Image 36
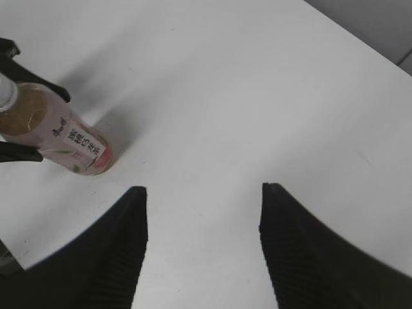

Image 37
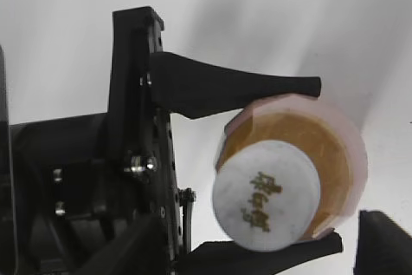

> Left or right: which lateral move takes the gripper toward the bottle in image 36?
left
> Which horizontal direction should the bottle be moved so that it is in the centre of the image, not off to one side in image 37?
left
